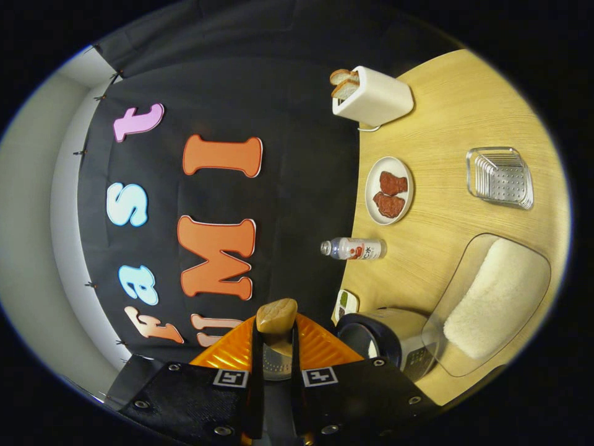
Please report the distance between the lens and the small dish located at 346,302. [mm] Roughly 719 mm from the viewpoint.
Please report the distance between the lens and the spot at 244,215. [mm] Roughly 692 mm from the viewpoint.
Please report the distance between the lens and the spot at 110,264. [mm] Roughly 600 mm from the viewpoint.
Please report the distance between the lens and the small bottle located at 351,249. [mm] Roughly 506 mm from the viewpoint.
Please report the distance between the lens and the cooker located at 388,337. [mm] Roughly 238 mm from the viewpoint.
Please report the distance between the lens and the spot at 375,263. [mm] Roughly 591 mm from the viewpoint.
